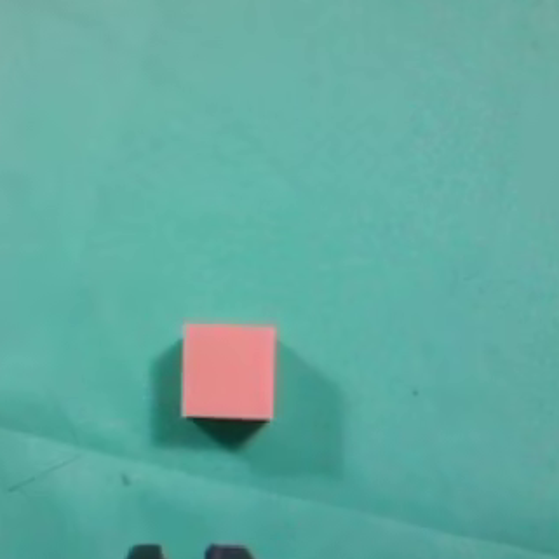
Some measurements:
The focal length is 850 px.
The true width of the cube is 0.035 metres.
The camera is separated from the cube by 0.332 metres.
